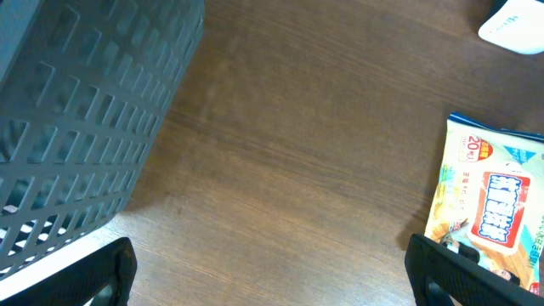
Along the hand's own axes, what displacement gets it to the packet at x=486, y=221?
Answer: Right 11.0 inches, then down 6.4 inches, then forward 8.3 inches.
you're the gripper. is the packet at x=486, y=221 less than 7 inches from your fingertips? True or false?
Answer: False.
